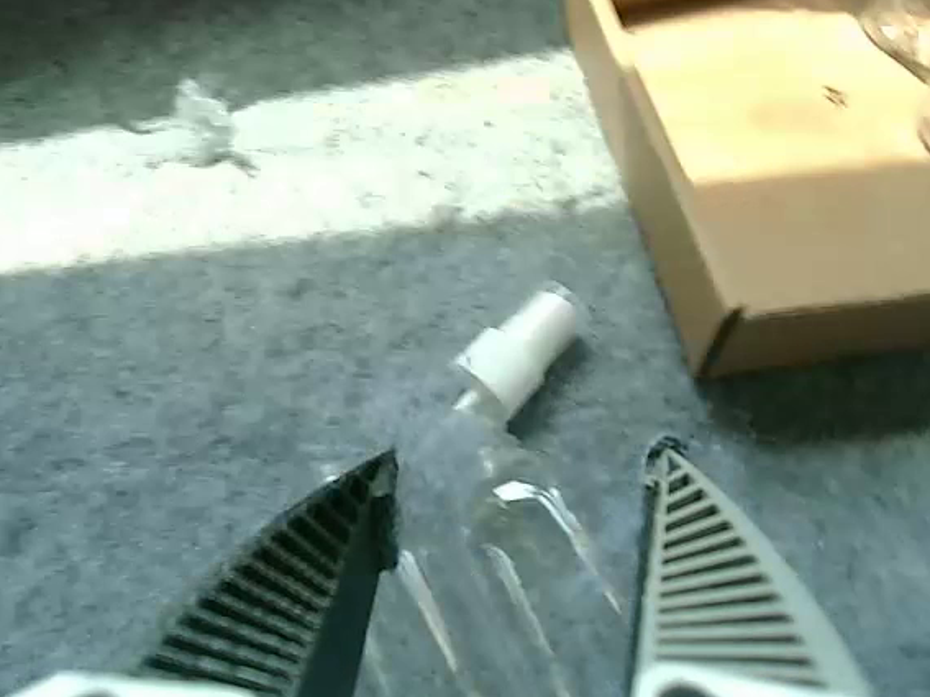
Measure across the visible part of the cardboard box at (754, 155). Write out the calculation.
Actual size ≈ 10.2 cm
Opposite edges: (623, 176), (915, 131)
Size in pixels = √((915 - 623)² + (176 - 131)²) = 295 px
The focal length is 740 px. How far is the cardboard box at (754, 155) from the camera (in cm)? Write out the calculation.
Distance = focal length × actual size / size in pixels = 740 × 10.2 / 295 = 25.6 cm
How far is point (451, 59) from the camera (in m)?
0.286
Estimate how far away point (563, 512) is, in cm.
21.4
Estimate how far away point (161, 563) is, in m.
0.221
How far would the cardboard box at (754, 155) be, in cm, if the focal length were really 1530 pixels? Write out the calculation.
Distance = focal length × actual size / size in pixels = 1530 × 10.2 / 295 = 52.9 cm
